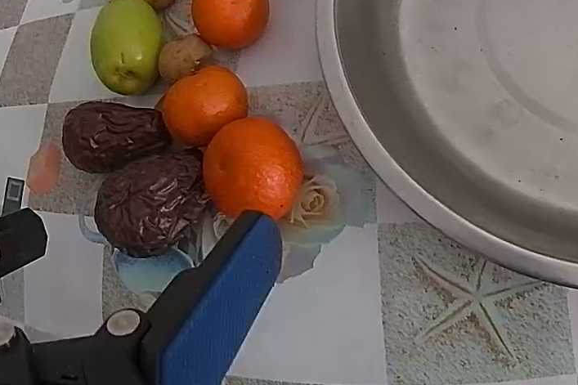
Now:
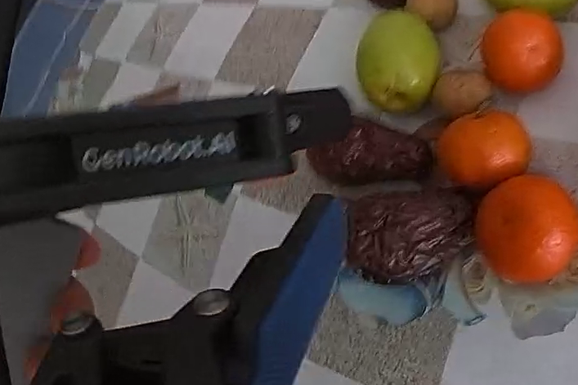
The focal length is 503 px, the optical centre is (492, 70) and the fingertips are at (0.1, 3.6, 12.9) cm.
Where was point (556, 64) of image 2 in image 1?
[262, 14]
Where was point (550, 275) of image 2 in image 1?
[280, 212]
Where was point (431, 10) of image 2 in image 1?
out of view
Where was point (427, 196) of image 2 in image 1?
[164, 161]
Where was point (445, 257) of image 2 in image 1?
[192, 217]
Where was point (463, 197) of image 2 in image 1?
[194, 155]
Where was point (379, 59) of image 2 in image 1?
[106, 43]
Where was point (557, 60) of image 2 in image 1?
[262, 9]
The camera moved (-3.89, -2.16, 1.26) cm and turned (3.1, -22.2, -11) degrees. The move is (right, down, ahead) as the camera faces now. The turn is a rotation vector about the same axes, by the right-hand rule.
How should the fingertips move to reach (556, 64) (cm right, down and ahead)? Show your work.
Same point in image 1: (262, 14)
Lens distortion: too large to triangulate
Estimated depth ≈ 21.2 cm
Right of the camera = (x - centre x) · depth / focal length = (556 - 492) · 21.2 / 503 = 2.7 cm
Down from the camera = (y - centre y) · depth / focal length = (64 - 70) · 21.2 / 503 = -0.3 cm
Offset = (right, down, depth) - fingertips = (2.7, -0.3, 21.2) - (0.1, 3.6, 12.9) = (2.6, -3.9, 8.3) cm
If I closed now, would that point be between the fingertips? no
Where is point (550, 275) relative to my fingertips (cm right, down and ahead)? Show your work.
Same point in image 1: (280, 212)
Lens distortion: too large to triangulate
Estimated depth ≈ 16.4 cm
Right of the camera ≈ 2.0 cm
Down from the camera ≈ 7.1 cm
Offset = (right, down, depth) - fingertips = (2.0, 7.1, 16.4) - (0.1, 3.6, 12.9) = (1.9, 3.5, 3.5) cm
If I closed now, would that point be between the fingertips? no
